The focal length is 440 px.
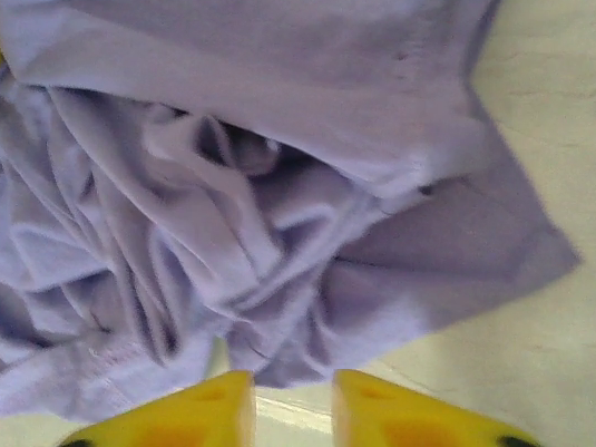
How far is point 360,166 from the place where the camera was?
0.126 m

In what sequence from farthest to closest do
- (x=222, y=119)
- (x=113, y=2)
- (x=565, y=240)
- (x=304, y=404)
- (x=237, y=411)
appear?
(x=304, y=404) > (x=565, y=240) > (x=113, y=2) > (x=222, y=119) > (x=237, y=411)

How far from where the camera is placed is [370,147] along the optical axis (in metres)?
0.126

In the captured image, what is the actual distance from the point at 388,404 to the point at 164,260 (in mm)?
86

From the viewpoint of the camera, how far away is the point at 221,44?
5.86 inches

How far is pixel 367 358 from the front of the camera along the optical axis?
0.623 ft

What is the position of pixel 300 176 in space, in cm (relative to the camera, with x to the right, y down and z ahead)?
(0.1, -1.4, 13.6)

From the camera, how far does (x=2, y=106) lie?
16.9cm

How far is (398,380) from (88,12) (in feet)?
0.625

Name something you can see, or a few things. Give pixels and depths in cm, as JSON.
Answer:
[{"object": "t-shirt", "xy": [267, 237], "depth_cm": 12.0}]

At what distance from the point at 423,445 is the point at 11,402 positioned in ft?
0.829

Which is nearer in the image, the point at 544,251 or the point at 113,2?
the point at 113,2

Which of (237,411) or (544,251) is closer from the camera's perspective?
(237,411)

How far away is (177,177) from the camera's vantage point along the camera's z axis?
0.120 metres

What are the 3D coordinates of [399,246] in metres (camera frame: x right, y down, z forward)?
(0.044, 0.010, 0.192)

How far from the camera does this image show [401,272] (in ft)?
0.604

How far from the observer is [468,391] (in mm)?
183

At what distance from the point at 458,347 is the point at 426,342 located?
0.013 m
